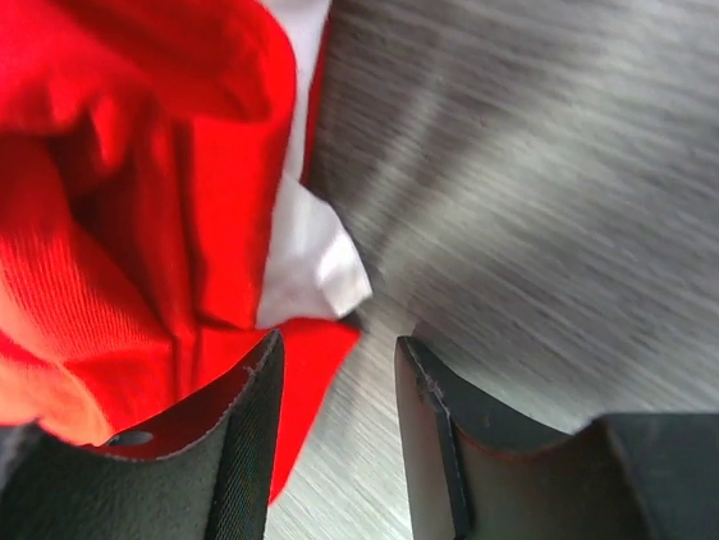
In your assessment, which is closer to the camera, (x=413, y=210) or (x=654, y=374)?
(x=654, y=374)

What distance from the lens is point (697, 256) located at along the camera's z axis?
9.2cm

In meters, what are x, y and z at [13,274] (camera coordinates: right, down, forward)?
(-0.067, 0.001, 0.096)

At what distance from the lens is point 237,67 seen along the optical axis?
9.8 cm

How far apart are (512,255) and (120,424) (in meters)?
0.110

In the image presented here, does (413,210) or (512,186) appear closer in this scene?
(512,186)

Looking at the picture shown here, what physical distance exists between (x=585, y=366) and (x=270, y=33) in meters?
0.097

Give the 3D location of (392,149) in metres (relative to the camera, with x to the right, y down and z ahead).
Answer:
(0.008, -0.031, 0.130)

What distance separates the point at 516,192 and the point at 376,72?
4.6 centimetres

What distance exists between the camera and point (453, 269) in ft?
0.429

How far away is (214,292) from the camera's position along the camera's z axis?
123 mm

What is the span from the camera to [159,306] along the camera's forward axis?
122 millimetres

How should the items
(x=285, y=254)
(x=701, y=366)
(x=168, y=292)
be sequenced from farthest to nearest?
(x=285, y=254) > (x=168, y=292) > (x=701, y=366)

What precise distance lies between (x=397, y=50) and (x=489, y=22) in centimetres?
2.4

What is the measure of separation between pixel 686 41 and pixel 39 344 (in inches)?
5.44

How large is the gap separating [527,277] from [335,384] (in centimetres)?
9.3

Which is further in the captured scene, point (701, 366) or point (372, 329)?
point (372, 329)

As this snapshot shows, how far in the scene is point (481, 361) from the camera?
0.442 feet

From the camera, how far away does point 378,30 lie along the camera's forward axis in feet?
0.398

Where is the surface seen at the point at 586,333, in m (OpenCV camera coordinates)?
(0.051, 0.014, 0.112)

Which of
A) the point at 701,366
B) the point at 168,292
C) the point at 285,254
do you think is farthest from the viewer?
the point at 285,254

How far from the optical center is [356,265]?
15.1 centimetres

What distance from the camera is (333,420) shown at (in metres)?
0.194
